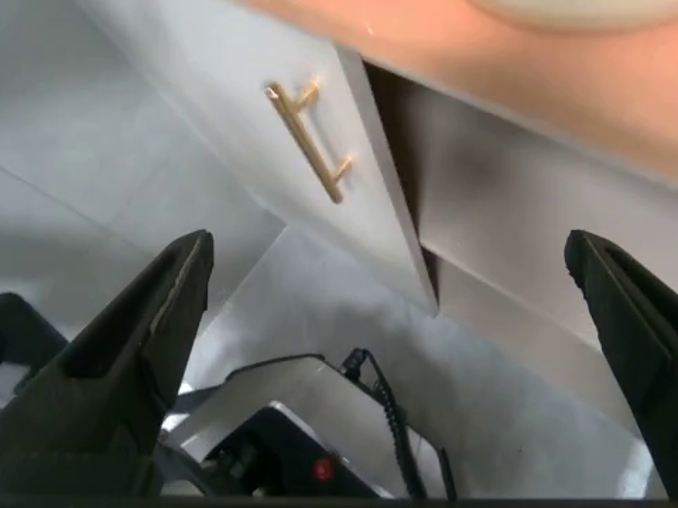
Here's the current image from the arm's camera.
The camera's distance to pixel (109, 102) comes out to 0.60 m.
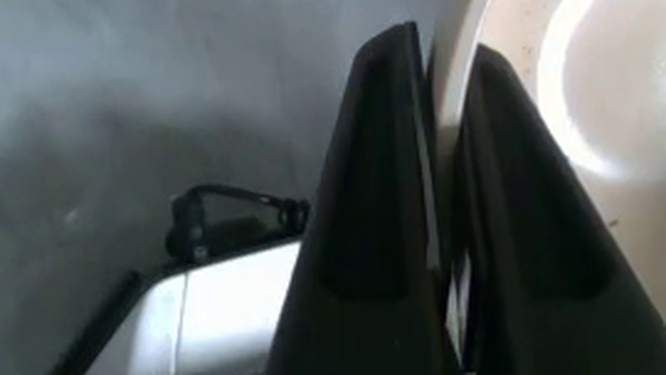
The camera's distance to pixel (43, 210) comes out to 0.75 m.
